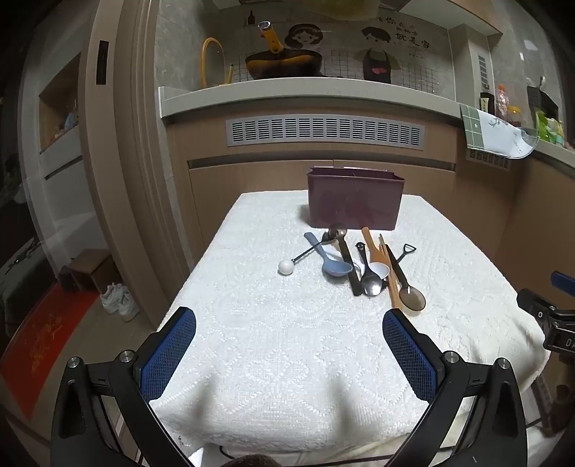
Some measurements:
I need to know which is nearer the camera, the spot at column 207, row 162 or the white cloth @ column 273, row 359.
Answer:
white cloth @ column 273, row 359
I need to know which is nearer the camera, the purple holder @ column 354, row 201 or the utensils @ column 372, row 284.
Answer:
utensils
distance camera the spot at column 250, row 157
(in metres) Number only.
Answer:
0.604
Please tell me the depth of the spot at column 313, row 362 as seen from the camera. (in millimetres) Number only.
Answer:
190
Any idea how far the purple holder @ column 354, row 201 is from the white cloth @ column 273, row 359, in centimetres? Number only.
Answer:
30.6
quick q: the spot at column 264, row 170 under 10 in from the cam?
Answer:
No.
